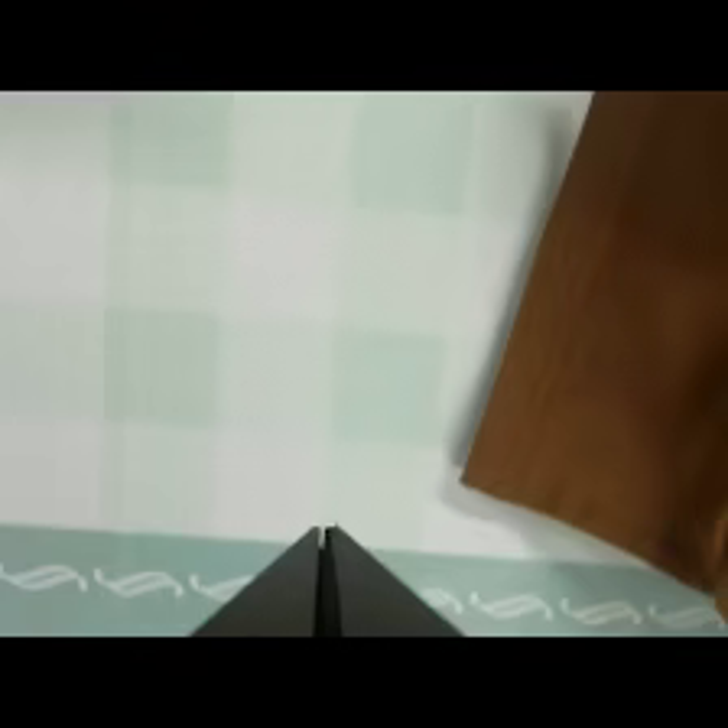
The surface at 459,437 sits 0.286m from the camera.
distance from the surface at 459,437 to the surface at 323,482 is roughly 0.055m
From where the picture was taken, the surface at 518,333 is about 0.278m away.
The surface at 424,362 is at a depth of 0.279m.
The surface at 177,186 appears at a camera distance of 0.260m.
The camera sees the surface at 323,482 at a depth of 0.285m.
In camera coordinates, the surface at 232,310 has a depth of 0.270m.
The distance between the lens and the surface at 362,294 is 0.272m.
